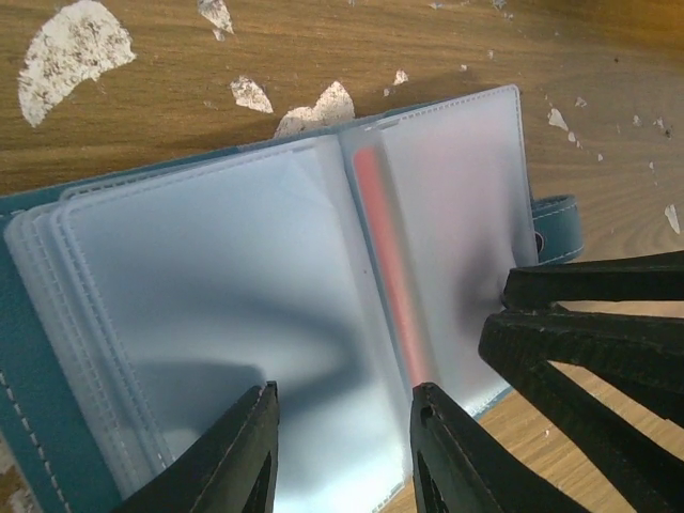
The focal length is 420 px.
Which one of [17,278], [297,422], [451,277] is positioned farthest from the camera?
[451,277]

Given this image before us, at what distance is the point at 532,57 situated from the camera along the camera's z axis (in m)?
0.154

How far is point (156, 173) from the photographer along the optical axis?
0.082 m

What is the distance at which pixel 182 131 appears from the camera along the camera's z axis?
0.091m

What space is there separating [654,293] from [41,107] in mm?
151

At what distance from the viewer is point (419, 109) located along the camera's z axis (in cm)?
10.9

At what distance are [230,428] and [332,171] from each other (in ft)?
0.194

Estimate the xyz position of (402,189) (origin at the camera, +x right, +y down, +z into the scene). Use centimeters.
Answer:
(1.6, -1.8, 10.7)

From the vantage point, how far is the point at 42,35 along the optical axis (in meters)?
0.078

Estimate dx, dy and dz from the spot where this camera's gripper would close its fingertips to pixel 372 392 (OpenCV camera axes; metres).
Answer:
(0.008, 0.000, 0.014)

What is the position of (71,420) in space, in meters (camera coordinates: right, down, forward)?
(-0.048, 0.029, 0.074)

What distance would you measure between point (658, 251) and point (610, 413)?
0.154 m

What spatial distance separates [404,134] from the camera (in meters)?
0.106

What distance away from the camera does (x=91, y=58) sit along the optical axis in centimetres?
8.2

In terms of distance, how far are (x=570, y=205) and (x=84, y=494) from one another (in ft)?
0.513

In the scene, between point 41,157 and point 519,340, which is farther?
point 519,340

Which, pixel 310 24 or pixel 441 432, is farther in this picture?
pixel 310 24

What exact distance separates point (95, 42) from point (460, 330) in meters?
0.114

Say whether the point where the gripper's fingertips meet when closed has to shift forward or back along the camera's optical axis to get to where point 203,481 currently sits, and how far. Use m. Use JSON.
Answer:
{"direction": "back", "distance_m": 0.038}

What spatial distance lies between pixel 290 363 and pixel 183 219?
0.131 feet

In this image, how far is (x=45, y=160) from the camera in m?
0.079

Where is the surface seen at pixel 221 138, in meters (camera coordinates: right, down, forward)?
(-0.027, -0.028, 0.096)

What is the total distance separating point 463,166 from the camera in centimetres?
11.8

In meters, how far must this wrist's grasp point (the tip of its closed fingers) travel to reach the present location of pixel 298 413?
0.011

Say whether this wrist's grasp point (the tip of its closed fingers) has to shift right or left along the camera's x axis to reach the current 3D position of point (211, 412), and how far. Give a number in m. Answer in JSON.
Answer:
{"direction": "left", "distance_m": 0.028}

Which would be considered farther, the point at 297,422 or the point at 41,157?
the point at 297,422

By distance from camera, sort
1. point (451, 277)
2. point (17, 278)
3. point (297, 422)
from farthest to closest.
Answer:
point (451, 277) → point (297, 422) → point (17, 278)
